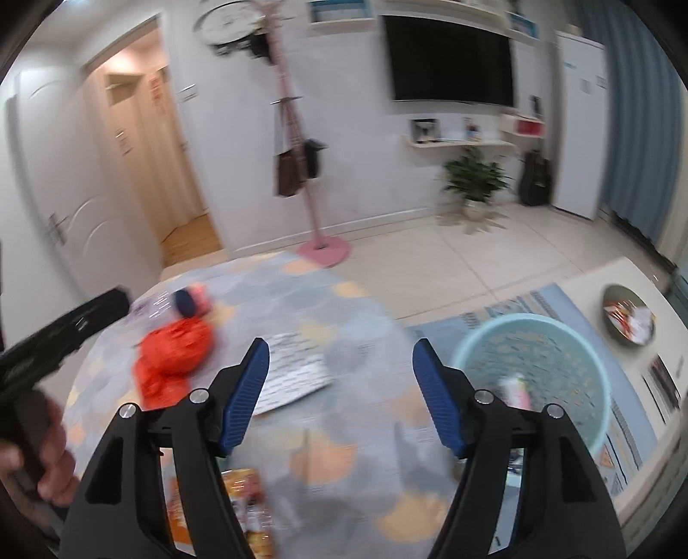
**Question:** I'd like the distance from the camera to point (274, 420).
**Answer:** ~21.1 centimeters.

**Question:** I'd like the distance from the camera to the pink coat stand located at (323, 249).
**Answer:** ~172.0 centimeters.

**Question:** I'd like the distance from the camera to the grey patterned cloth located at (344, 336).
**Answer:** ~27.3 centimeters.

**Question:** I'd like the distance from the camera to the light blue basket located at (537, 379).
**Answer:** ~35.3 centimeters.

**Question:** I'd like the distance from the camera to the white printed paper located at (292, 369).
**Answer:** ~25.1 centimeters.

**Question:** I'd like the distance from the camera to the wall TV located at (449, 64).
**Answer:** ~119.1 centimeters.

